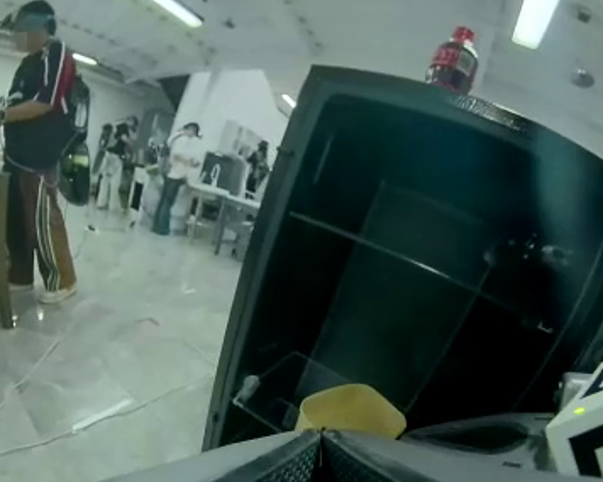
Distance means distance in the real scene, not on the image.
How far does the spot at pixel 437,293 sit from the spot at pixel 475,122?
around 366 mm
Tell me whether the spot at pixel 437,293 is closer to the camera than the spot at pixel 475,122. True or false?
false
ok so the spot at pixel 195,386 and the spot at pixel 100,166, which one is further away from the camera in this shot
the spot at pixel 100,166
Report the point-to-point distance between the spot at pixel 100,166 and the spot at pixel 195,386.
around 4150 mm
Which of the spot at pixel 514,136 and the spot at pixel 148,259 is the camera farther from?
the spot at pixel 148,259
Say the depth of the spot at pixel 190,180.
around 3392 mm
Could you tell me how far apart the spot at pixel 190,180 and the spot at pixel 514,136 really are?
around 3689 mm
